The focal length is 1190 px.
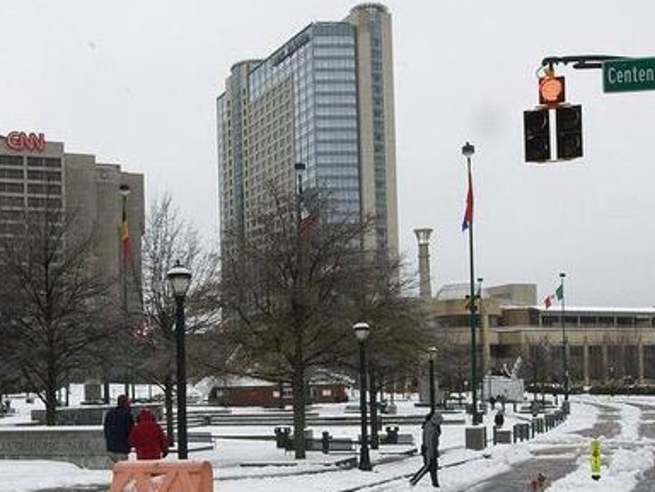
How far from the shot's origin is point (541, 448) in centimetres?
4148

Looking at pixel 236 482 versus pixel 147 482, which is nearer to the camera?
pixel 147 482

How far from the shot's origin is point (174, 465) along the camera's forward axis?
9672mm

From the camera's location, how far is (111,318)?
40.5m

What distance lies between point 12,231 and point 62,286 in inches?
413

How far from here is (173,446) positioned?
39.0m

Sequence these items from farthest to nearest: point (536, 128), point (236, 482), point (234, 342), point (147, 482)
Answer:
1. point (234, 342)
2. point (236, 482)
3. point (536, 128)
4. point (147, 482)

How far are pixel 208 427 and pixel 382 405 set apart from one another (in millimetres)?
15667

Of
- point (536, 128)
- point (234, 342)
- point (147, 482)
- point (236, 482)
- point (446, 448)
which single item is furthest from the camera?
point (446, 448)

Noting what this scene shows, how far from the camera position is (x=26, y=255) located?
40.7 metres

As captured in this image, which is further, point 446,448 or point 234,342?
point 446,448

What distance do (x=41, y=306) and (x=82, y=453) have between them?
980 centimetres

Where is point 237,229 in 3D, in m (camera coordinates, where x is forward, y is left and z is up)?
(37.70, 2.83, 0.51)

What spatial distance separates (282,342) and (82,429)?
21.9 feet

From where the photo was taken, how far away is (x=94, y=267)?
2094 inches

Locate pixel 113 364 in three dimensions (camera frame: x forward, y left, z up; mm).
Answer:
(38740, 6939, -3844)

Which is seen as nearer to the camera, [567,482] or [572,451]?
[567,482]

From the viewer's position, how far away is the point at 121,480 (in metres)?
9.92

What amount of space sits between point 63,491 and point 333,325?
40.8 feet

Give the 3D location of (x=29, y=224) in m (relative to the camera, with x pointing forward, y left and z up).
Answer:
(41.24, 10.27, 0.74)

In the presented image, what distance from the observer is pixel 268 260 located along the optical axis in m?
33.8

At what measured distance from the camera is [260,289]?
3407 cm

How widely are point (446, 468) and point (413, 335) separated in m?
4.66
